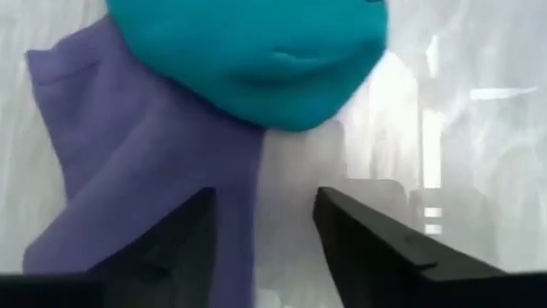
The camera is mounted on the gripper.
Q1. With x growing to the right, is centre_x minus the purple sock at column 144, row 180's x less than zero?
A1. No

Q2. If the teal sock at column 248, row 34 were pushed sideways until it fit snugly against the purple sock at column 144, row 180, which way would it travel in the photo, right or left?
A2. Left

